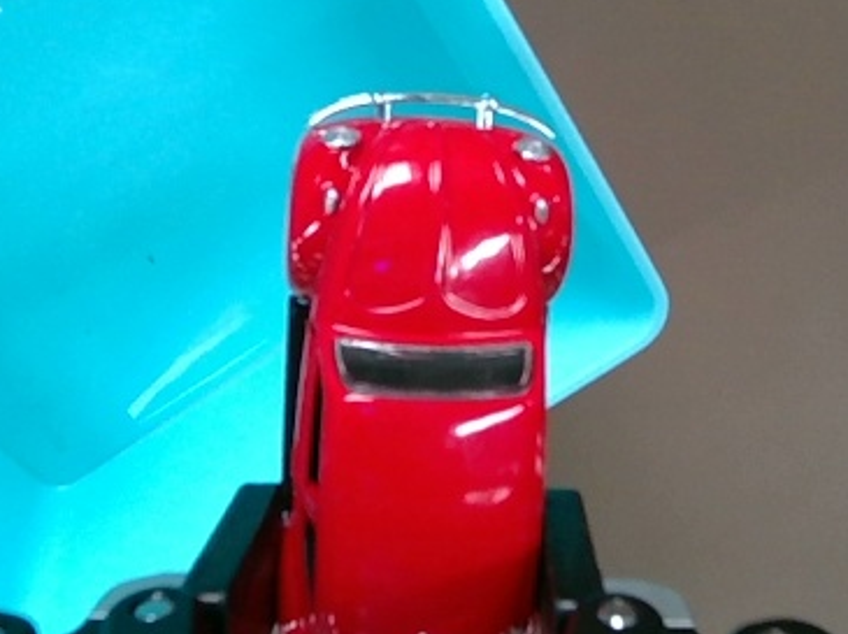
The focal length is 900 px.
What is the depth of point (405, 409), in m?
0.13
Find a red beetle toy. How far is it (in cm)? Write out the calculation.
Position in the image: (424, 416)
Edges: (290, 405), (547, 413)
Span in pixels = sqrt((547 - 290)^2 + (413 - 405)^2) = 257 px
Actual span: about 3.8 cm
Depth = focal length * actual span / span in pixels = 900 * 3.8 / 257 = 13.3 cm
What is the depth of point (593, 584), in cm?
12.5
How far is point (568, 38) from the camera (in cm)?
32.0
